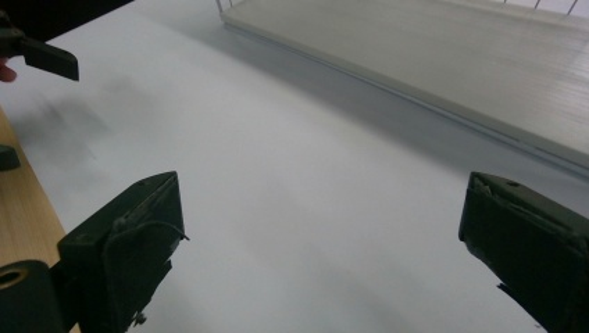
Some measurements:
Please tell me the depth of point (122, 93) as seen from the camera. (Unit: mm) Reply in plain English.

Approximately 307 millimeters.

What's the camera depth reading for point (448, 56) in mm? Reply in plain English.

The depth is 244 millimeters.

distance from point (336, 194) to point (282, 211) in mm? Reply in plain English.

approx 37 millimeters

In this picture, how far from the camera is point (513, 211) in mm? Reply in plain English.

The camera is 71 millimeters from point (513, 211).

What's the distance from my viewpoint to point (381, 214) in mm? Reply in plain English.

Depth: 186 millimeters.

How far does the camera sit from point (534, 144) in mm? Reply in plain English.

It's about 188 millimeters away.

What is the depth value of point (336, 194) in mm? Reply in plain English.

Maybe 199 millimeters.

